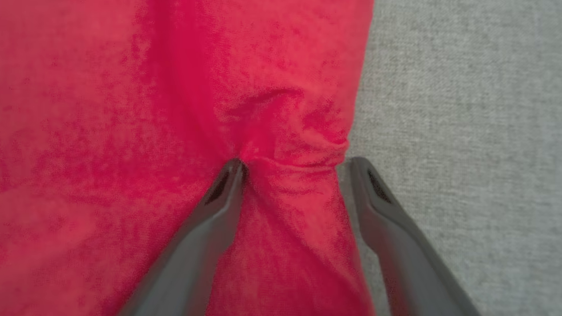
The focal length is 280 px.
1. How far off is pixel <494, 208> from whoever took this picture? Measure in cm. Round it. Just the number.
9
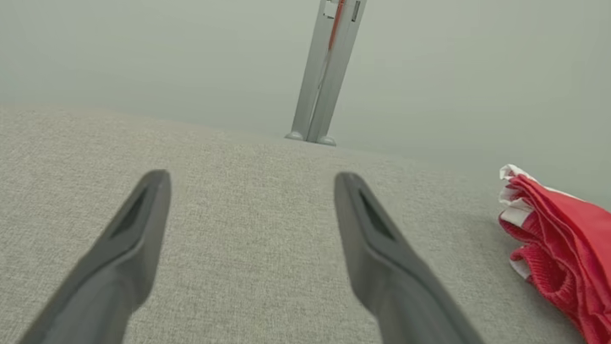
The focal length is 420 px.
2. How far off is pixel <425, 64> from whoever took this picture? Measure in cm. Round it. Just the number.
79
